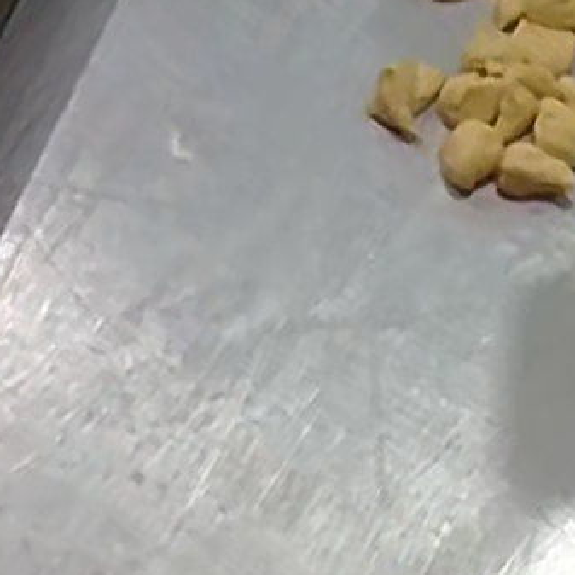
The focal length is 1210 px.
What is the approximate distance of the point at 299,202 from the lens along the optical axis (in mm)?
619

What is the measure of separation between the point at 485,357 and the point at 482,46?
17.5 cm

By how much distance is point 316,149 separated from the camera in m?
0.635

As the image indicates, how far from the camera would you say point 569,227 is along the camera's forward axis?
0.598 m

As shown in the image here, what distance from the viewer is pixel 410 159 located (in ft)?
2.076

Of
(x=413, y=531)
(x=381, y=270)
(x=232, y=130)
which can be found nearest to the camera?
(x=413, y=531)

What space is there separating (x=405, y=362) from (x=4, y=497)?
19.1 cm

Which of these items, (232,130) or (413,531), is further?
(232,130)

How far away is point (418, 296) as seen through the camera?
58.3cm

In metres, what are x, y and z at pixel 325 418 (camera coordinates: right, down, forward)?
(0.017, 0.060, 0.556)

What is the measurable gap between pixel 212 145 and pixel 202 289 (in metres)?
0.087

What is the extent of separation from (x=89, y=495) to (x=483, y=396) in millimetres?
184

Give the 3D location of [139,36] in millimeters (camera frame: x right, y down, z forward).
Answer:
(-80, -137, 698)

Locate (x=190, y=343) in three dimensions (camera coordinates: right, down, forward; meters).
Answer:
(-0.046, 0.027, 0.587)

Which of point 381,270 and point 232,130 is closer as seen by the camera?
point 381,270

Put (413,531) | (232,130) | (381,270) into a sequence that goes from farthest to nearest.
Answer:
(232,130)
(381,270)
(413,531)

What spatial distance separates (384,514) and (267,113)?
23.4 centimetres

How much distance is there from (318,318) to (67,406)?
124 millimetres

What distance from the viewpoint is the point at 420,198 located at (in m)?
0.616

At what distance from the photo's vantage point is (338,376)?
566mm

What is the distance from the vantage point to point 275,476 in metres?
0.545

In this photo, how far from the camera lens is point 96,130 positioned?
2.197 ft

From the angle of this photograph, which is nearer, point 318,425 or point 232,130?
point 318,425
